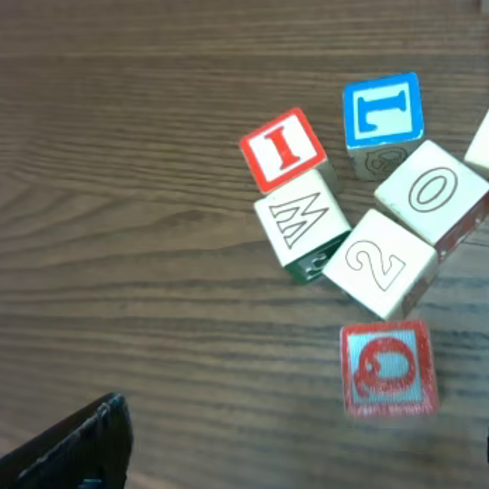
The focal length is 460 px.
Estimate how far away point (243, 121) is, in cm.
23.5
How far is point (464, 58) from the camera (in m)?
0.21
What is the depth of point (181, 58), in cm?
26.1
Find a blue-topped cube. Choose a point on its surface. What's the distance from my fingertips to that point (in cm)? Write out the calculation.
Where the fingertips would meet: at (306, 419), depth ~ 9.5 cm
Blue-topped cube: at (382, 100), depth ~ 17.9 cm
Forward = object depth - fingertip depth = 17.9 - 9.5 = 8.4 cm
Right of the fingertips ~ 3.0 cm
Down from the fingertips ~ -9.4 cm
Straight-line distance = sqrt(forward**2 + right**2 + down**2) = sqrt(8.4**2 + 3.0**2 + (-9.4)**2) = 13.0 cm
